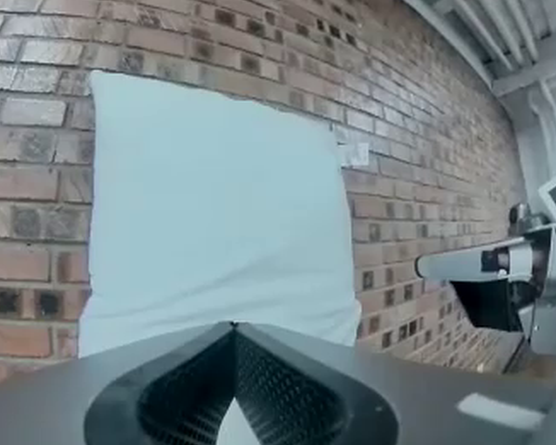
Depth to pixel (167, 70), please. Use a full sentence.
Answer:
Pixel (167, 70) is at a depth of 0.402 metres.
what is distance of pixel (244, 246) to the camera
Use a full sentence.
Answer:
The z-distance from the camera to pixel (244, 246) is 0.312 metres.
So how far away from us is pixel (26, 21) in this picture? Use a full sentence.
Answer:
Pixel (26, 21) has a depth from the camera of 0.246 metres.
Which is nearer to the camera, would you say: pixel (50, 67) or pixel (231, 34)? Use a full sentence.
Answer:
Between pixel (50, 67) and pixel (231, 34), the one that comes first in depth is pixel (50, 67).
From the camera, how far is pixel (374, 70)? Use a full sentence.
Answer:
The z-distance from the camera to pixel (374, 70) is 0.767 metres.
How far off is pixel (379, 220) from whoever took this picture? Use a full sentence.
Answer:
The z-distance from the camera to pixel (379, 220) is 0.688 metres.
